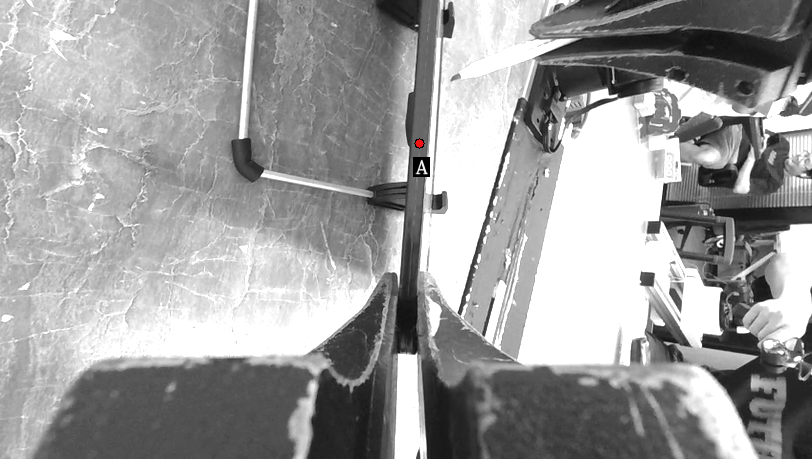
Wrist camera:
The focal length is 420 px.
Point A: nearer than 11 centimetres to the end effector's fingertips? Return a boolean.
True

